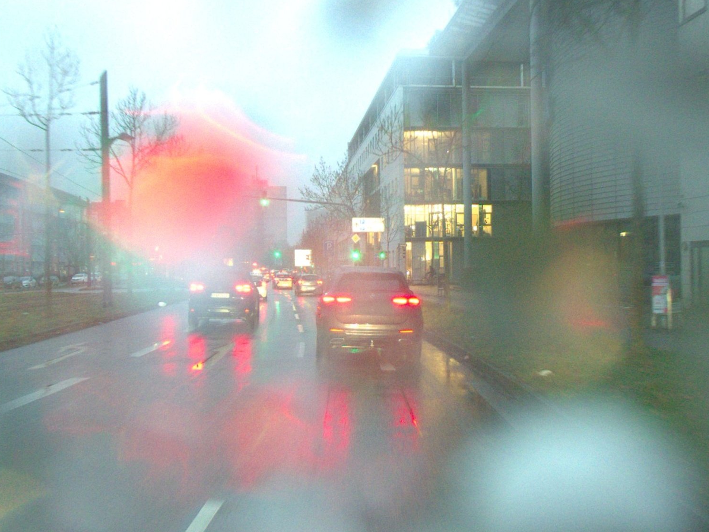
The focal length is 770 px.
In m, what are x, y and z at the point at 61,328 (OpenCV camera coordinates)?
(-7.39, 1.50, 19.54)

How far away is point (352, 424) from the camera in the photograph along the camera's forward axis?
1212cm

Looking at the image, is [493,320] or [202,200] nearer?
[493,320]

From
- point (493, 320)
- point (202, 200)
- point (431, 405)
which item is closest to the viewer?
point (431, 405)

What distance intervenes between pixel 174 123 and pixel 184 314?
1711cm

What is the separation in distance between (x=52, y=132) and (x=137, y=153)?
12818 mm

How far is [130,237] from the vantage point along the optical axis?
3550cm

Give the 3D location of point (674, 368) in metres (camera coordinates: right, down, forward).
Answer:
(4.47, 1.37, 10.60)

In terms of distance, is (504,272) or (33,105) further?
(504,272)

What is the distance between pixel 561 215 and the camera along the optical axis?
42946 millimetres

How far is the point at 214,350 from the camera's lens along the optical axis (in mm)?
20688

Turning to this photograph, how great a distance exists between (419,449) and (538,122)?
32420mm

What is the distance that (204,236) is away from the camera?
815 inches

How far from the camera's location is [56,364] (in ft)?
42.9

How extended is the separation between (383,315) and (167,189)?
126 ft

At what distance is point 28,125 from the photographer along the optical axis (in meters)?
22.9

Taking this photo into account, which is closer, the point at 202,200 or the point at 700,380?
the point at 700,380

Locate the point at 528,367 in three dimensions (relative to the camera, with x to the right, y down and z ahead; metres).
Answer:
(2.52, 1.40, 11.06)

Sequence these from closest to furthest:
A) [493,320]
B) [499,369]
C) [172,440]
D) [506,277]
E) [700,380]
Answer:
[172,440]
[700,380]
[499,369]
[493,320]
[506,277]

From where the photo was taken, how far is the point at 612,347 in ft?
42.6

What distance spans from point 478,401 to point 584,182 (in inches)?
1185

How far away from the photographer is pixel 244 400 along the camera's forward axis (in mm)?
9444

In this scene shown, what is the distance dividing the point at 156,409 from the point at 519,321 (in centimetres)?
1255
